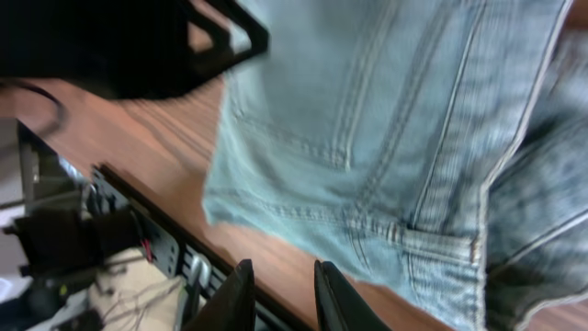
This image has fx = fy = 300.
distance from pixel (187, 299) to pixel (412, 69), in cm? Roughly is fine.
About 38 centimeters apart.
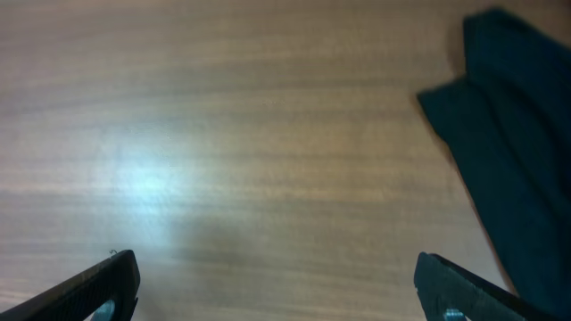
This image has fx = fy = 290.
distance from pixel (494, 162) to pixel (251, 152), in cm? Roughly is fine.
About 28 centimeters apart.
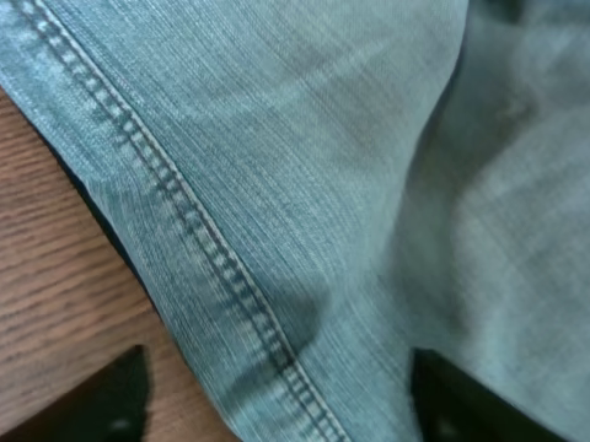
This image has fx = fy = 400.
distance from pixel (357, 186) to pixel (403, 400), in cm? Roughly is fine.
About 7 centimeters apart.
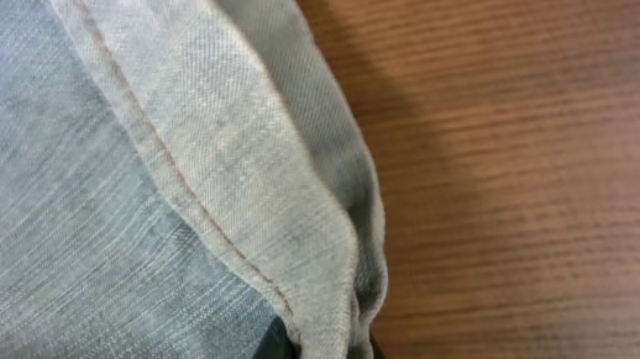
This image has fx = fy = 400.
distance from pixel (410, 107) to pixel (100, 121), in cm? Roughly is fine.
About 7 centimeters apart.
